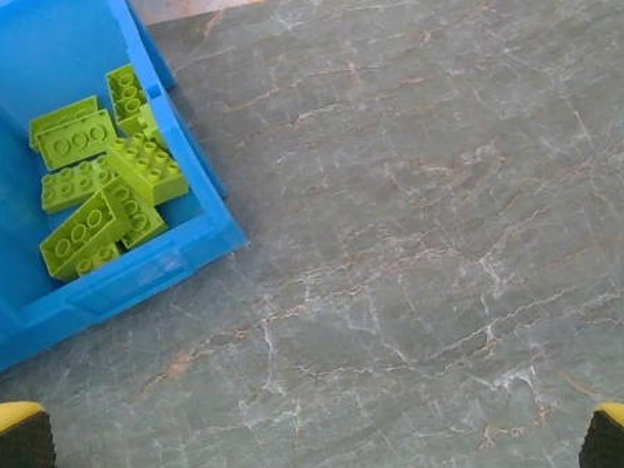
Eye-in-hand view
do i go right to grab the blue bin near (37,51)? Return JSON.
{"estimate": false}
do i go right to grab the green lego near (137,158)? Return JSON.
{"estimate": false}
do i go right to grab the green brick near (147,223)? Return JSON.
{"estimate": false}
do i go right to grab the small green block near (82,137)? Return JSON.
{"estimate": false}
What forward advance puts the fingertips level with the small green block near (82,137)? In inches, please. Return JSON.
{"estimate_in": 14.2}
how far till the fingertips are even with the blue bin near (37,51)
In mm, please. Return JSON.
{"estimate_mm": 375}
